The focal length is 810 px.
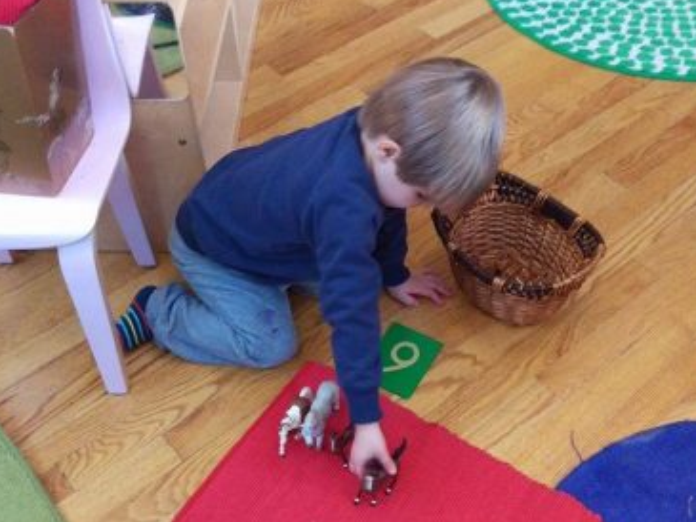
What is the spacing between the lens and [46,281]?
1367mm

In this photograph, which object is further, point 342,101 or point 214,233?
point 342,101

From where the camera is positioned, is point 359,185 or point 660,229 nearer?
point 359,185

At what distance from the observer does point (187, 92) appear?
1.19m

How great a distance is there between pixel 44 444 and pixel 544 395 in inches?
28.8

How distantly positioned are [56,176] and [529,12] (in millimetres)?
1284

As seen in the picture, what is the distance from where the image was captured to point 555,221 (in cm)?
127

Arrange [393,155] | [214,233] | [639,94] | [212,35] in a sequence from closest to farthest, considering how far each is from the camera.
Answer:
1. [393,155]
2. [214,233]
3. [212,35]
4. [639,94]

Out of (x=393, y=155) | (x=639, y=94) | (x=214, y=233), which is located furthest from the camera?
(x=639, y=94)

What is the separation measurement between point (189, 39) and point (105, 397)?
2.05 ft

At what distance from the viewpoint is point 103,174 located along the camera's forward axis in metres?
1.01

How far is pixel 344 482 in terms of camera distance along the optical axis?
111 cm

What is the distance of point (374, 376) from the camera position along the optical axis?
3.17 feet

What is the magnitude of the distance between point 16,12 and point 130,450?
1.98 feet

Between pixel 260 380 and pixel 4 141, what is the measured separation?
0.51 m

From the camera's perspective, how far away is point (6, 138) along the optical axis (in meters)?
0.91

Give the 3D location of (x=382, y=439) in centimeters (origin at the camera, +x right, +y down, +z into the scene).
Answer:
(4, 22, 102)

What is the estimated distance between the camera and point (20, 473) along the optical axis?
1.11 meters

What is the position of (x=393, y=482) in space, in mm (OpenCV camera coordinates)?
(62, 303, 1104)

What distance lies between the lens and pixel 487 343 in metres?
1.28

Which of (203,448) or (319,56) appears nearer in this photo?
(203,448)

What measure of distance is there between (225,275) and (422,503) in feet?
1.40

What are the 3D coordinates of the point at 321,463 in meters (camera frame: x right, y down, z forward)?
(-0.04, 0.28, 1.13)
